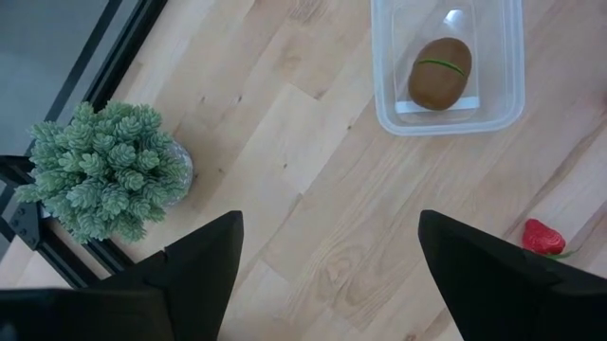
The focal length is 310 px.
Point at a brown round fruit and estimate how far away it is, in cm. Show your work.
Location: (441, 70)
Edges: (428, 108), (453, 38)
Size in the image = √((453 - 428)² + (108 - 38)²) = 74 px
Actual size ≈ 6.6 cm
Depth = focal length · actual size / size in the image = 310 · 6.6 / 74 = 27.6 cm
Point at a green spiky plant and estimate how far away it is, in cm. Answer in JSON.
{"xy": [108, 171], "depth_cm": 27.7}
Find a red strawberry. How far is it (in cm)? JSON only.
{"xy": [542, 240], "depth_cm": 27.0}
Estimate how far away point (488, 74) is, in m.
0.308
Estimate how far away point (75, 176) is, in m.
0.273
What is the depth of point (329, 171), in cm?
34.5
